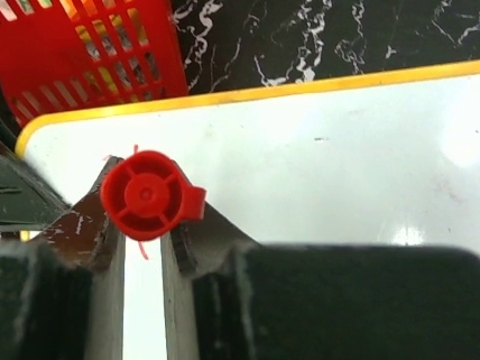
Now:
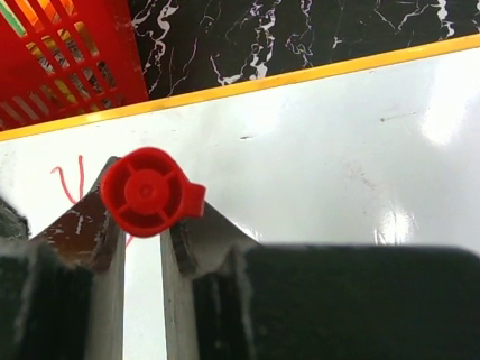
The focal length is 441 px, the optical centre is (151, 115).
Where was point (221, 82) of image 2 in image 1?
[265, 83]
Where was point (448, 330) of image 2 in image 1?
on the gripper
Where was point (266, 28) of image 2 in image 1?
[314, 32]
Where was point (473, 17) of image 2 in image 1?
out of view
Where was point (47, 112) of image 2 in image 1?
[86, 100]
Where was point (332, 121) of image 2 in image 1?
[421, 129]
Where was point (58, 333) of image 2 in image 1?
on the gripper
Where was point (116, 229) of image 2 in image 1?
on the gripper
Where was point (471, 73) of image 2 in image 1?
out of view
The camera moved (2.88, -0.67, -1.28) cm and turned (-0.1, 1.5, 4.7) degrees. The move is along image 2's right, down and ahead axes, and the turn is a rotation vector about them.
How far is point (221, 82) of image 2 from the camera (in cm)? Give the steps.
In image 1: (265, 83)
Lens distortion: small
Corrected for the turn = (265, 83) rotated by (0.1, -1.5, -4.7) degrees = (250, 74)
Shift in x = 250 - 221 = 29 px
Pixels from centre = 250 - 151 = 99 px
Depth = (focal length · move right - pixels from centre · move ahead) / shift = (441 · 2.88 - 99 · (-1.28)) / 29 = (1270.08 - (-126.72)) / 29 = 1396.8 / 29 = 48.2 cm
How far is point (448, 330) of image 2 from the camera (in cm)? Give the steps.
In image 1: it moves with the camera, so can't triangulate
Depth ≈ 3.0 cm
